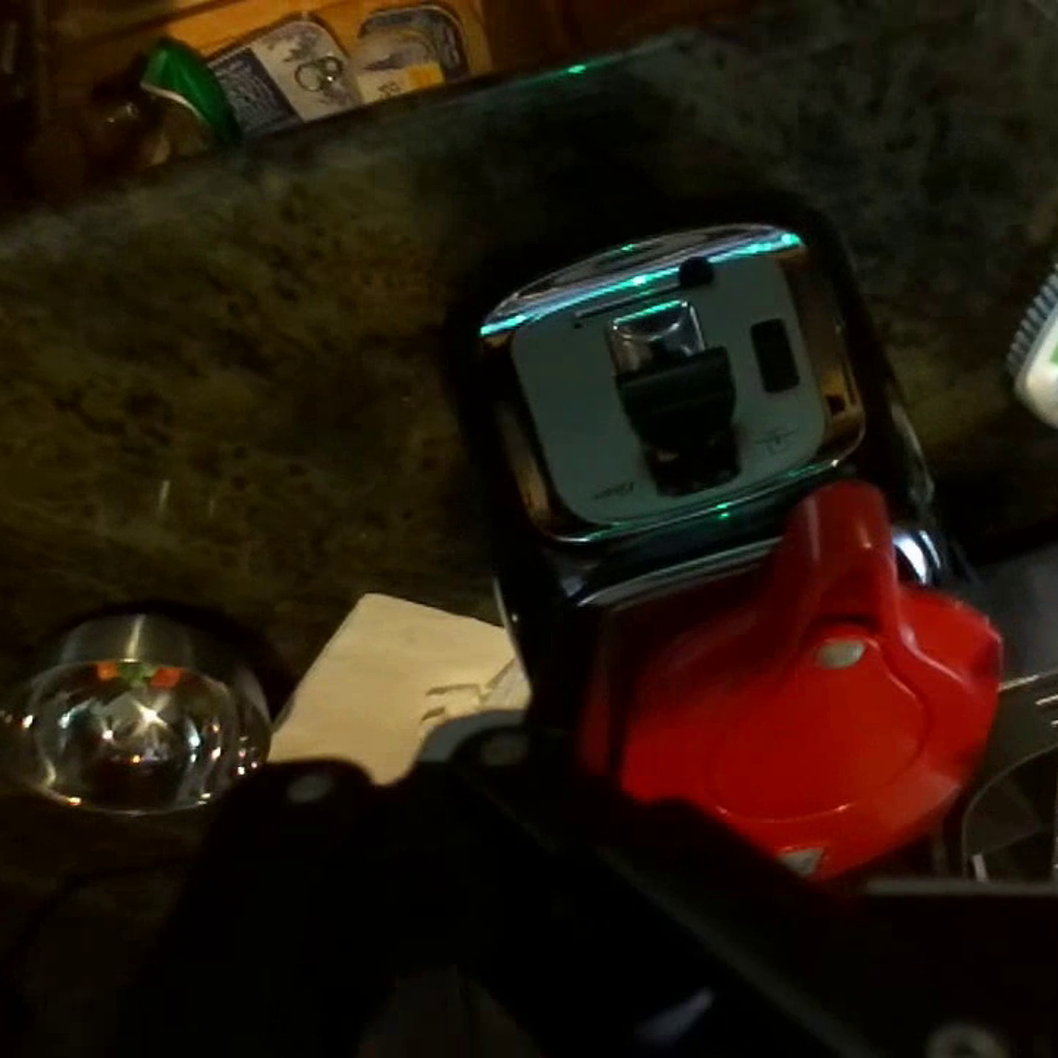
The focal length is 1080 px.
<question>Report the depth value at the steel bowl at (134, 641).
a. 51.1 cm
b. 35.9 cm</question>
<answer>a</answer>
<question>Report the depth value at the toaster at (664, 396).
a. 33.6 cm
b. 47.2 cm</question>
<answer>a</answer>
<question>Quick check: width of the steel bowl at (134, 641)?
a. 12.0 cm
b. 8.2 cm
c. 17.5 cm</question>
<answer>a</answer>
